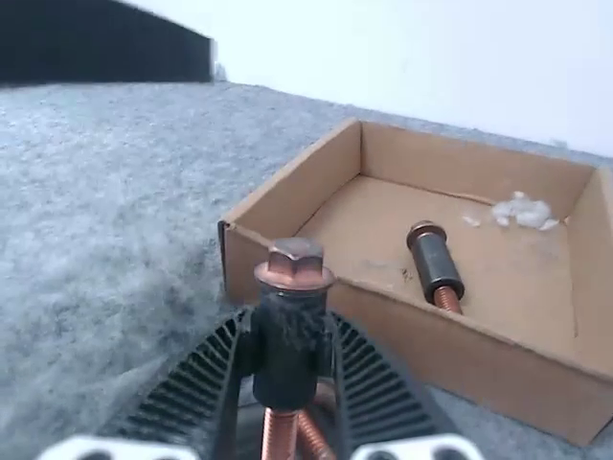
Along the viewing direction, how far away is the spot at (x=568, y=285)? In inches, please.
10.1 inches
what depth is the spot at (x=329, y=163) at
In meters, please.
0.298 meters
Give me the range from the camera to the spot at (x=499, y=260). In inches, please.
10.7 inches
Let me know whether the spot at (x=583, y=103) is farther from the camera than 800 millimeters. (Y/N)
N
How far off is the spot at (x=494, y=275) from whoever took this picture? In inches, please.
10.2 inches
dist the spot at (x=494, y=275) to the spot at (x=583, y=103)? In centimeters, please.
27.4 centimeters
